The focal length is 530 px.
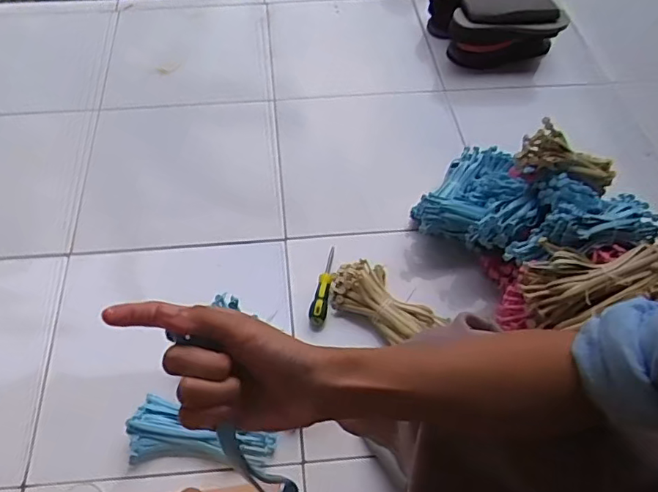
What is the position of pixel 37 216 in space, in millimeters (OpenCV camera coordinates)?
(-723, -74, 1284)

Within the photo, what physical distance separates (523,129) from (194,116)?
793mm

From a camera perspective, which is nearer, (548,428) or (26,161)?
(548,428)

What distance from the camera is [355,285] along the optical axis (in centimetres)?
86.8

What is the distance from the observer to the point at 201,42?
1349 mm

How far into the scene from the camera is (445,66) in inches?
49.30

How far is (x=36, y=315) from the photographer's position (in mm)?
915

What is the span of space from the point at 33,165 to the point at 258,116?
0.543 metres

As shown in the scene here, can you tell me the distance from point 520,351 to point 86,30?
1.427 metres

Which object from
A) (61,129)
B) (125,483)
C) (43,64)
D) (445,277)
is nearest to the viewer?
(125,483)

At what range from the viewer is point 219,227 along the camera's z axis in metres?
1.500

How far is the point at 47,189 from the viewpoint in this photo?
126.1 cm

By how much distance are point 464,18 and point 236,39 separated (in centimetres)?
54.4

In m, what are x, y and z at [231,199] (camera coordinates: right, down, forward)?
(-0.263, -0.125, 1.425)

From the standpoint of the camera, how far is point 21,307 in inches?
36.07

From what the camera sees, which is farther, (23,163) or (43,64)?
(43,64)

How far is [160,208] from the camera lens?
4.793 feet

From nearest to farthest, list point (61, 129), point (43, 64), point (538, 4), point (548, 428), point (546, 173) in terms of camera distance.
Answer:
point (548, 428) < point (546, 173) < point (61, 129) < point (538, 4) < point (43, 64)

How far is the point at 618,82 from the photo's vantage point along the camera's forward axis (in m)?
1.270

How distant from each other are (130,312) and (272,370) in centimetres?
9.1

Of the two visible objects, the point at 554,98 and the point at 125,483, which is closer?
the point at 125,483

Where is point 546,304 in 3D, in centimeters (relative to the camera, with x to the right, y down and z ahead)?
(30.1, 8.2, 75.5)

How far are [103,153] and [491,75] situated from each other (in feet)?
3.050
